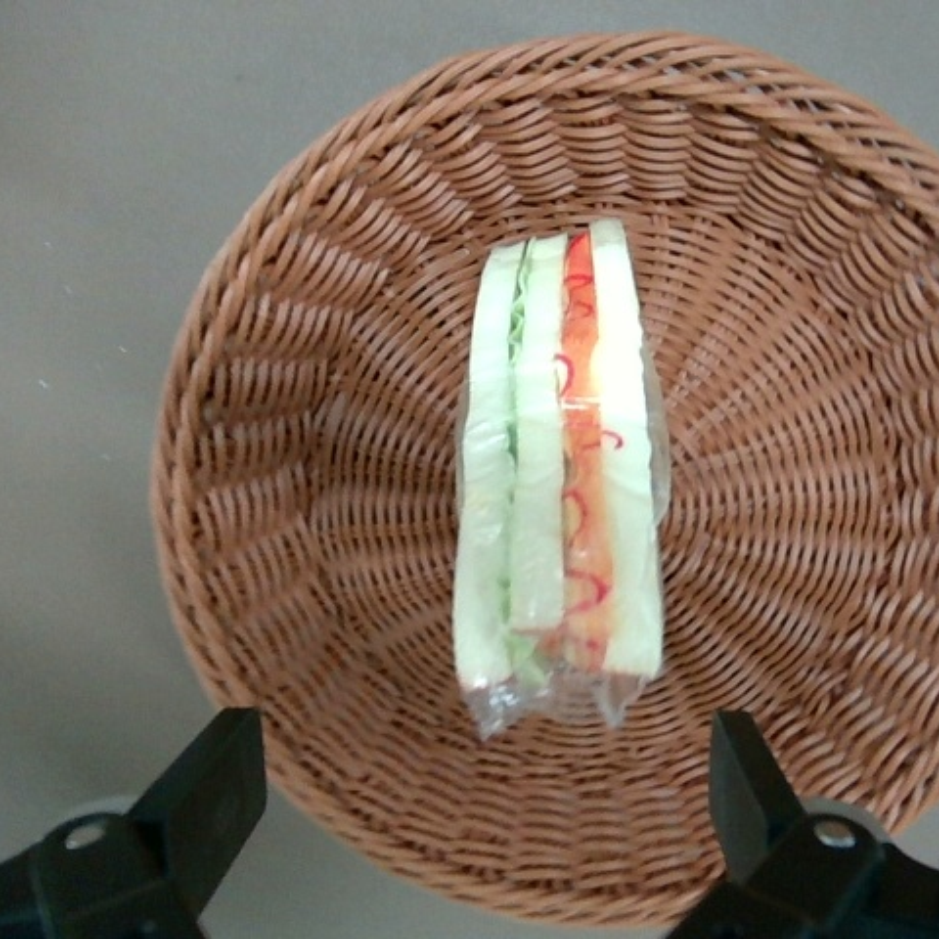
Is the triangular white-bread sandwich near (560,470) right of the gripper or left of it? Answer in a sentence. To reach the triangular white-bread sandwich near (560,470), the hand has to go right.
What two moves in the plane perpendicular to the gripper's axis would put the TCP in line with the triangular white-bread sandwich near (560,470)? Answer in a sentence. To center the triangular white-bread sandwich near (560,470) on the tool axis, the gripper moves 1.5 cm to the right and 5.0 cm up.
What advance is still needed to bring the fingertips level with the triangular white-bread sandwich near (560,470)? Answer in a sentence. Only counting the approach direction, the triangular white-bread sandwich near (560,470) is forward of the fingertip plane by 3.4 cm.
